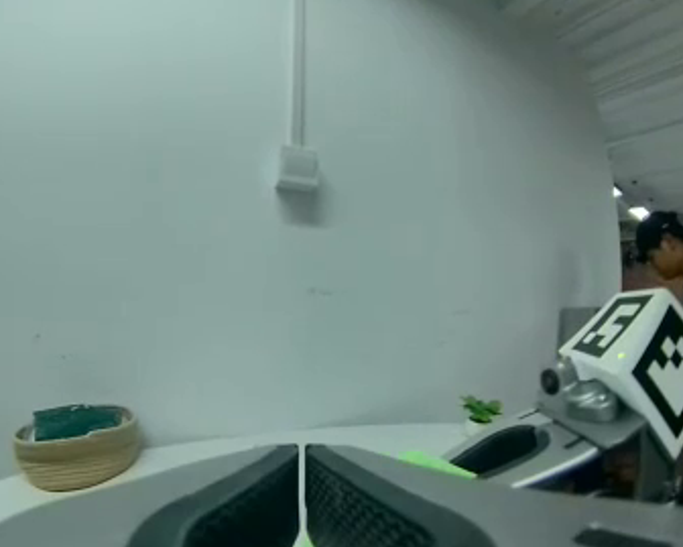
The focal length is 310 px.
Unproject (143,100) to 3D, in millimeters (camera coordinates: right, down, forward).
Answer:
(-414, -385, 532)

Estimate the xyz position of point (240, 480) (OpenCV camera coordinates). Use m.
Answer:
(-0.026, 0.056, 0.069)

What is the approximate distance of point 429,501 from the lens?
0.06 metres

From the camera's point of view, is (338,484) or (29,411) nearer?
(338,484)

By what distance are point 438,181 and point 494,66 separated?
2.323 ft

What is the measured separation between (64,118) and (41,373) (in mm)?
539

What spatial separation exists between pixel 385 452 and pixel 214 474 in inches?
23.55

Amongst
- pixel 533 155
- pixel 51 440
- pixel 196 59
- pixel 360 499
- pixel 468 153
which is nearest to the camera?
pixel 360 499

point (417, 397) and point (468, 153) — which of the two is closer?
point (417, 397)

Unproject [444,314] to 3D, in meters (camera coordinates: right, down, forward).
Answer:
(0.291, 0.112, 0.856)

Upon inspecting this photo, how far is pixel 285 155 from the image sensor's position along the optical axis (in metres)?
0.62

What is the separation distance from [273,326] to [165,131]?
0.48m

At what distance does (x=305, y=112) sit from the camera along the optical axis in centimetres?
69.8

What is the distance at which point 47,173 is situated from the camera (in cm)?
43.9

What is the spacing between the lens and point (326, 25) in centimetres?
74.3

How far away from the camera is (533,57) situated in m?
1.27

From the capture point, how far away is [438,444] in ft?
2.00

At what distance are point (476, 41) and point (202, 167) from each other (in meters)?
1.19

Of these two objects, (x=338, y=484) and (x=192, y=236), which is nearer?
(x=338, y=484)

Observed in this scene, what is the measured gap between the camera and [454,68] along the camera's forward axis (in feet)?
3.15

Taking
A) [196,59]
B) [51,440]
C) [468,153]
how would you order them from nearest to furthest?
[51,440] < [196,59] < [468,153]

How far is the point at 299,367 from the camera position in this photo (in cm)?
65.9

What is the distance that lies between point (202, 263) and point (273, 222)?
0.579 ft
